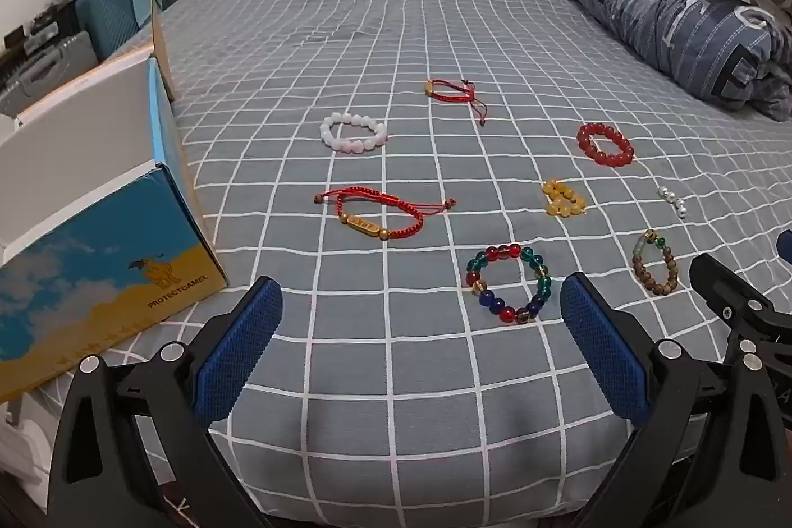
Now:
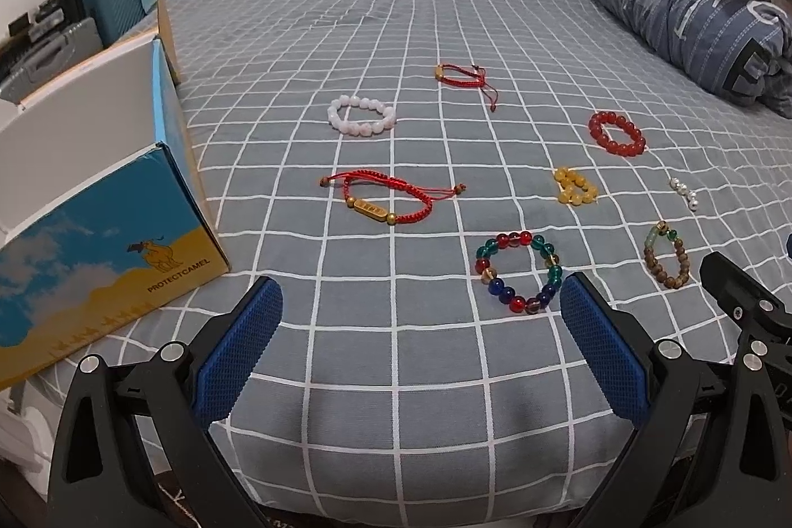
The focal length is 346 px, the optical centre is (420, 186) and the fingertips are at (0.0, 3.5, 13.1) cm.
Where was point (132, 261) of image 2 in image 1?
[133, 278]
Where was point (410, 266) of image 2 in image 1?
[403, 279]
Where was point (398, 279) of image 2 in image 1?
[392, 293]
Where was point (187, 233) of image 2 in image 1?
[186, 250]
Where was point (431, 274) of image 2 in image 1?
[423, 287]
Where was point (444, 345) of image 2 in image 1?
[437, 355]
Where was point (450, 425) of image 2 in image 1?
[444, 431]
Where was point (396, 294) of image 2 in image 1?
[390, 307]
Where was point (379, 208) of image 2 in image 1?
[371, 224]
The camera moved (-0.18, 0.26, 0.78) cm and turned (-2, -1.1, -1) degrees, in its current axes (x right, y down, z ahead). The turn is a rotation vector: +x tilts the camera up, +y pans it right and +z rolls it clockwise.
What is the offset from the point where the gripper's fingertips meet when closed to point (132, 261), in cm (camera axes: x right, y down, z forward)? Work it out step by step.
Match in image 1: (133, 278)
Lens distortion: too large to triangulate
Depth by eye ~ 15.6 cm
Right of the camera ~ -18.0 cm
Down from the camera ~ 4.7 cm
Offset = (right, down, depth) - fingertips = (-18.0, 4.7, 15.6) - (0.0, 3.5, 13.1) = (-18.0, 1.2, 2.5) cm
Is that point where the fingertips would close? no
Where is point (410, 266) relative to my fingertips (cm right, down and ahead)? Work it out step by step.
Match in image 1: (403, 279)
Lens distortion: small
Corrected for the turn = (403, 279) rotated by (2, 1.1, 1) degrees = (408, 266)
Disparity in x = 408 - 410 = -2 px, too small to triangulate
Depth by eye ~ 22.6 cm
Right of the camera = (x - centre x) * depth / focal length = (410 - 420) * 22.6 / 346 = -0.7 cm
Down from the camera = (y - centre y) * depth / focal length = (266 - 186) * 22.6 / 346 = 5.2 cm
Offset = (right, down, depth) - fingertips = (-0.7, 5.2, 22.6) - (0.0, 3.5, 13.1) = (-0.7, 1.7, 9.5) cm
Is that point where the fingertips would close? no
